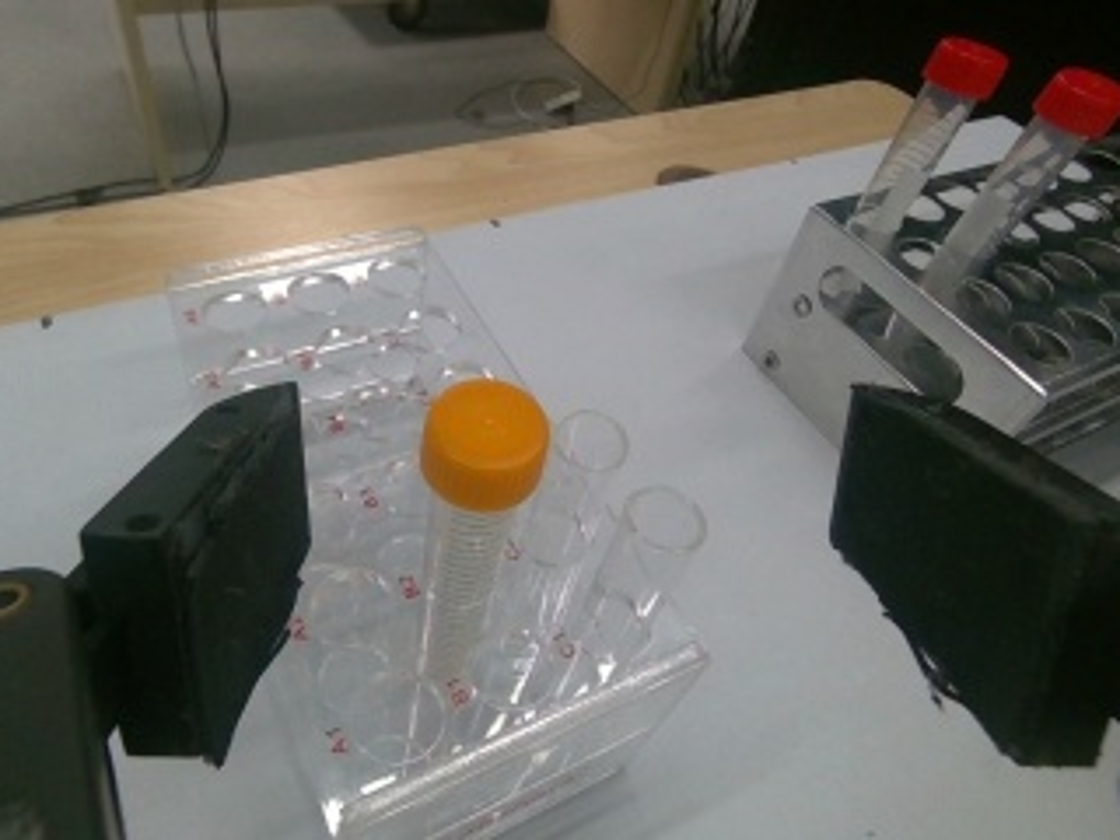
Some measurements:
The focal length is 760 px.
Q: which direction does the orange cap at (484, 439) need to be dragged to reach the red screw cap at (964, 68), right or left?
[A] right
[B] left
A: [A] right
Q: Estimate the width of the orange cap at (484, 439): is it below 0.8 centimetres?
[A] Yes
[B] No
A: [B] No
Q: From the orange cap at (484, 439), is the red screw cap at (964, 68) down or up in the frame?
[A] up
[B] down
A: [A] up
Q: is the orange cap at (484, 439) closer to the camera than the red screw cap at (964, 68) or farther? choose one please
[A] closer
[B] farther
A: [A] closer
